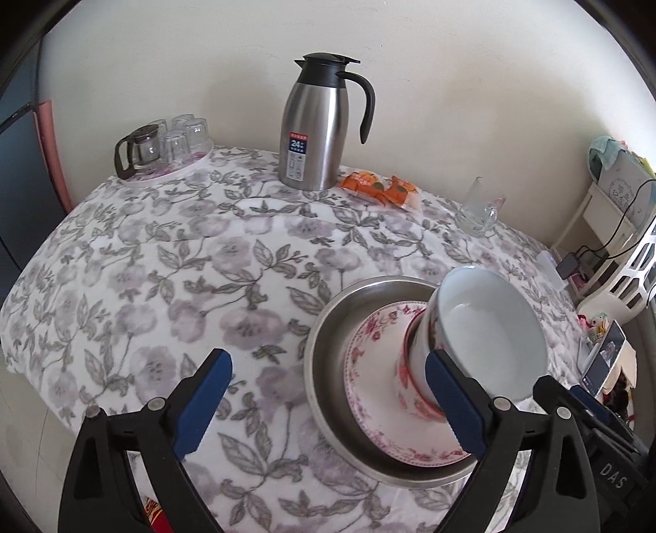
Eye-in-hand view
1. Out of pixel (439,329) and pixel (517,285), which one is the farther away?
pixel (517,285)
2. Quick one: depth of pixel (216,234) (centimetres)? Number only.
35.5
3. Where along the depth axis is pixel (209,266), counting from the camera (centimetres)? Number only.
32.2
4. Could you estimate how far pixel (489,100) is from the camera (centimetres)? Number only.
37.8
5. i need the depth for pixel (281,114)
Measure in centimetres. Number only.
51.5
